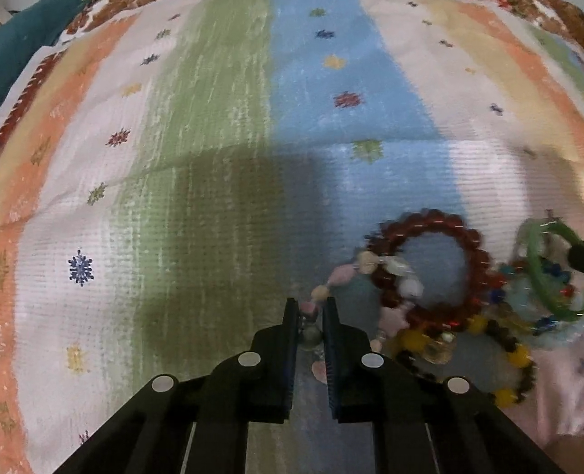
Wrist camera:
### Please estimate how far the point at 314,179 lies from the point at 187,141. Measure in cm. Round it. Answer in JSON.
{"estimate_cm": 9}

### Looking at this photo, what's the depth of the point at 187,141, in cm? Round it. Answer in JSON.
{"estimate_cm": 18}

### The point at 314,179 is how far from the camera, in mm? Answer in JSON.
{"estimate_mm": 160}

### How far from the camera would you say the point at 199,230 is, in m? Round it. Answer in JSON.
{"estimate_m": 0.15}

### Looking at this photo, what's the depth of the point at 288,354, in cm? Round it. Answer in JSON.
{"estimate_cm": 8}

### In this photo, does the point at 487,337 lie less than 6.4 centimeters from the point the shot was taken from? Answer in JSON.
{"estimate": false}

